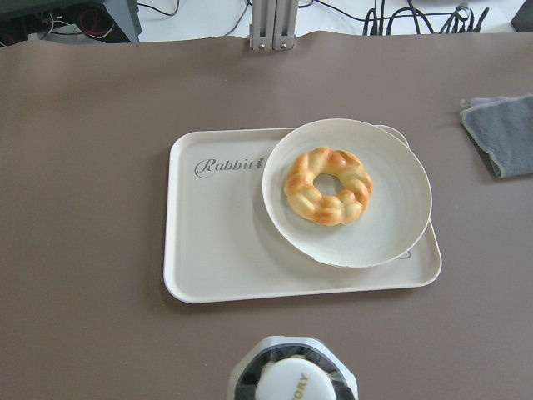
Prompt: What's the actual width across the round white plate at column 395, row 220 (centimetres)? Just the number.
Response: 19.8

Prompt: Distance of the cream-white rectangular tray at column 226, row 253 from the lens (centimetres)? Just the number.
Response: 43.8

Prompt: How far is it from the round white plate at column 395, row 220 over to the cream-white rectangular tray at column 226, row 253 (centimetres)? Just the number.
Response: 20.2

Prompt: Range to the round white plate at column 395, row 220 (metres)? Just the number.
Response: 0.461

